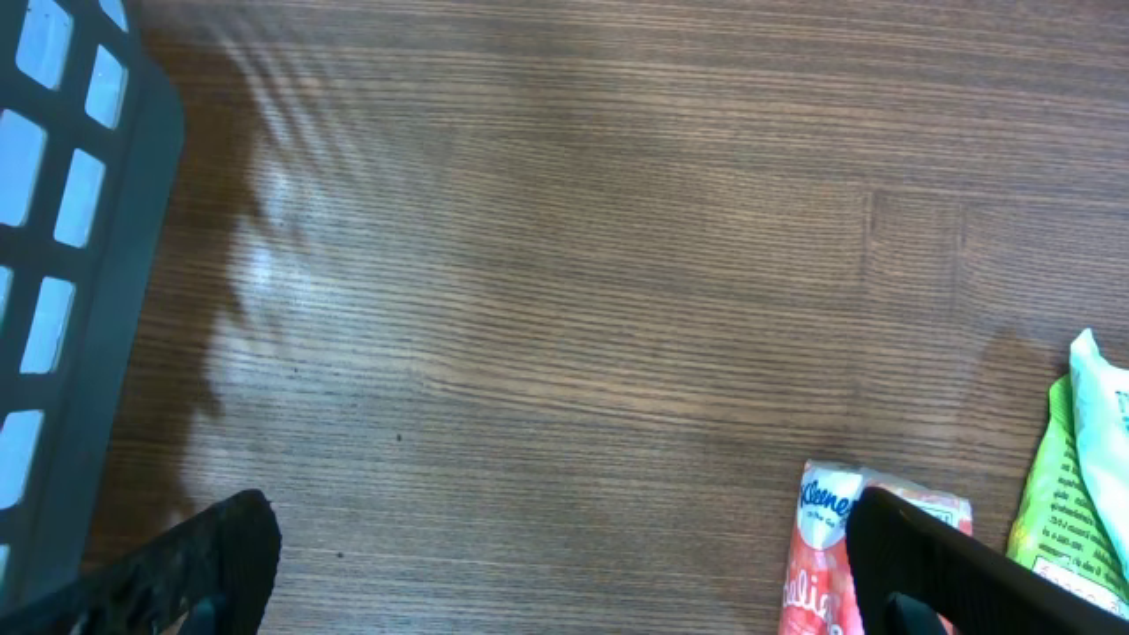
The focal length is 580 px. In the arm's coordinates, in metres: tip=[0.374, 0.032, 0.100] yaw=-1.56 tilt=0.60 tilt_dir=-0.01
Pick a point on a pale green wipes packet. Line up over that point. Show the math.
Pale green wipes packet: at (1061, 545)
Where the gripper would land: (559, 457)
Gap right in the image ≈ 0.170 m
Gap up in the image ≈ -0.027 m
Image right, in the arm's axes = (cos(yaw), sin(yaw)) = (cos(-1.56), sin(-1.56)) = (0.011, -1.000)
Image up, in the arm's axes = (-sin(yaw), cos(yaw)) = (1.000, 0.011)
Move = gap right × image right + gap up × image up = 0.170 × (0.011, -1.000) + (-0.027) × (1.000, 0.011) = (-0.025, -0.170) m
New position = tip + move = (0.374, 0.032) + (-0.025, -0.170) = (0.349, -0.138) m
Length of the move = √((-0.025)² + (-0.170)²) = 0.172 m
Already lined up (within 0.02 m)? 0.172 ≥ 0.02, so no
